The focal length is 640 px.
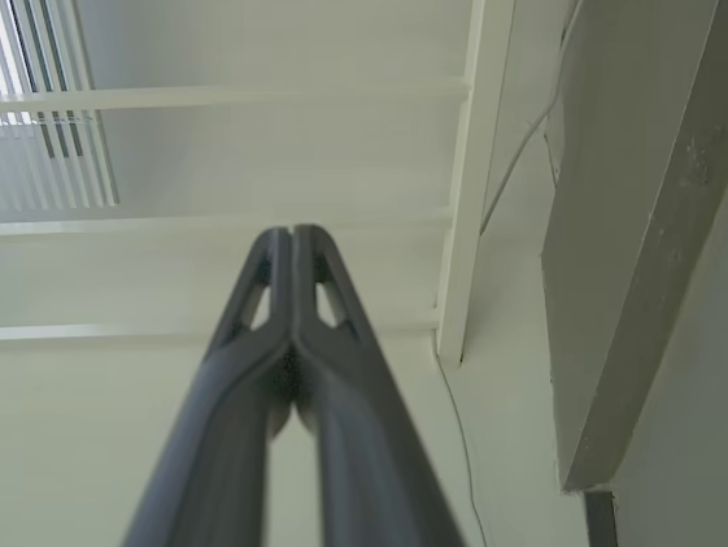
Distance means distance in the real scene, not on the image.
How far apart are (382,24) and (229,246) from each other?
0.42 metres

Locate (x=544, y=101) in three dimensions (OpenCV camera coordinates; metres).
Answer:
(0.275, -0.263, 0.997)

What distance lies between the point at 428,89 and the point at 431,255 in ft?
1.13

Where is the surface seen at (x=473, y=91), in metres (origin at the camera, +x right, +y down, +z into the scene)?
(0.130, -0.216, 0.764)

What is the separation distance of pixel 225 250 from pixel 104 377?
0.28 meters

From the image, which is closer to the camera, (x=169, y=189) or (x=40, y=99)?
(x=40, y=99)

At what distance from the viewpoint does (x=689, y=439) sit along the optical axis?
85.8 centimetres

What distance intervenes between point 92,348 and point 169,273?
0.556 ft

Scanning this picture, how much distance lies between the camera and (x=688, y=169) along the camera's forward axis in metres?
0.71

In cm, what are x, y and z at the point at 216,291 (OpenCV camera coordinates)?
(-24.0, 3.2, 103.4)

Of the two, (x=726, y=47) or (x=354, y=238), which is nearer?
(x=726, y=47)

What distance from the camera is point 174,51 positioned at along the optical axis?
894 millimetres

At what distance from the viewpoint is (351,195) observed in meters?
1.04

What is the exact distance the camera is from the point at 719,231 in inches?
29.71

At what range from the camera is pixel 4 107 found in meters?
0.72

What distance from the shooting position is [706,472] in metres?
0.83

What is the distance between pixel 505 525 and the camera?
40.95 inches

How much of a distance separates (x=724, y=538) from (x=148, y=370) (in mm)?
778

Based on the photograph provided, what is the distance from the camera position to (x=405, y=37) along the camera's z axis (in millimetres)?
949

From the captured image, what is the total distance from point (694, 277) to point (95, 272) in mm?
841

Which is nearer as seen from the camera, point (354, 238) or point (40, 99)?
point (40, 99)
